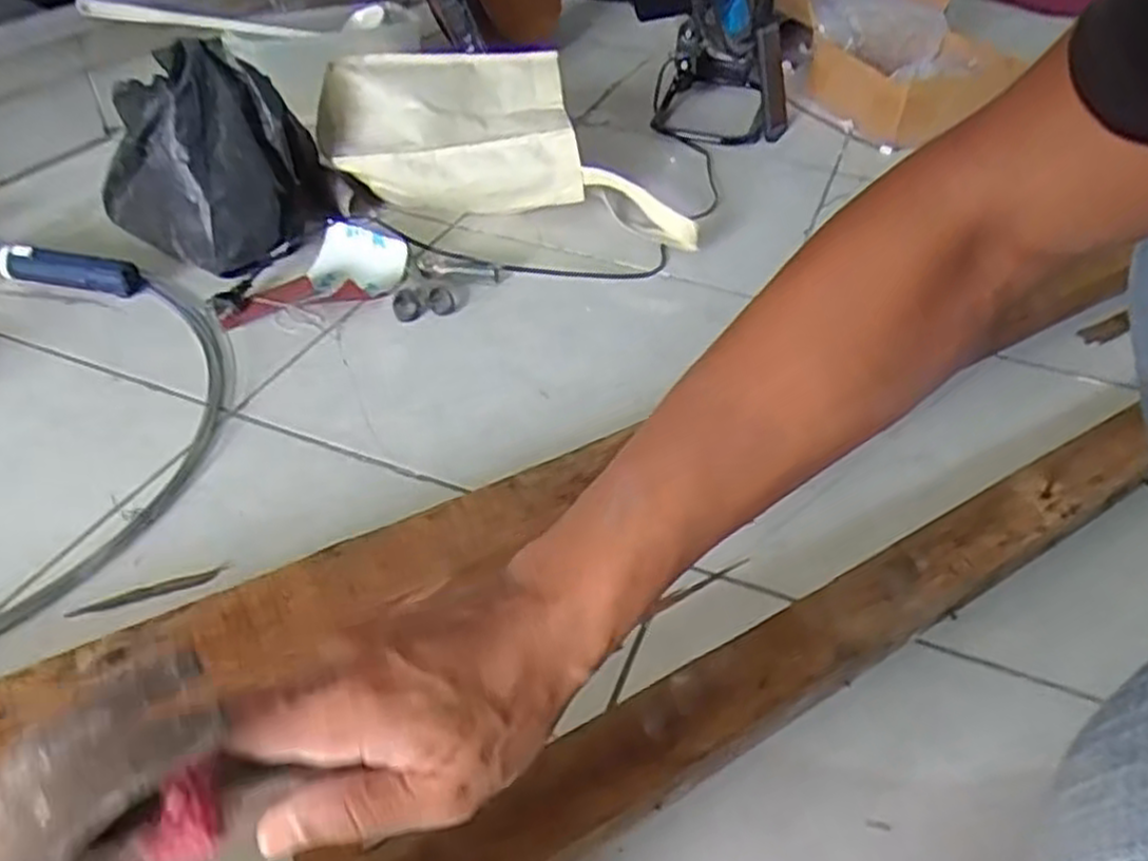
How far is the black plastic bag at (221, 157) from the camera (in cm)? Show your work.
Edges: (153, 52), (297, 243)
Real size: about 24.8 cm
Size in pixels = sqrt((297 - 153)^2 + (243 - 52)^2) = 239 px
Focal length: about 820 px
Depth = focal length * real size / size in pixels = 820 * 24.8 / 239 = 85.1 cm
